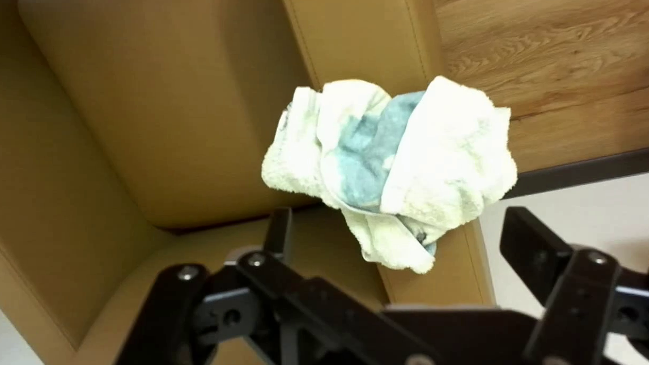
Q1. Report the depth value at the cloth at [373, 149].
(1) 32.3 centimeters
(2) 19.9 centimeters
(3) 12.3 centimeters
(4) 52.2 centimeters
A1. 1

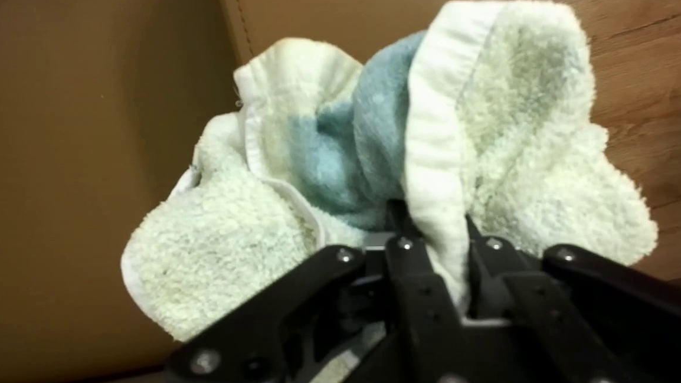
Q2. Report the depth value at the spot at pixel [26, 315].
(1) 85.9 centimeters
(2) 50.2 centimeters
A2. 2

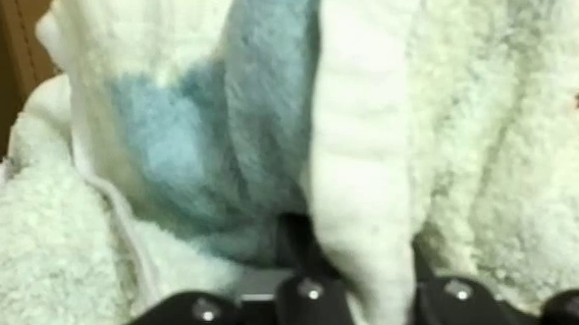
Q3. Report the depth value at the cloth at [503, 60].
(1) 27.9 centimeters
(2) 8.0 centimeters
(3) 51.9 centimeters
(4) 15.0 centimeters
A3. 4

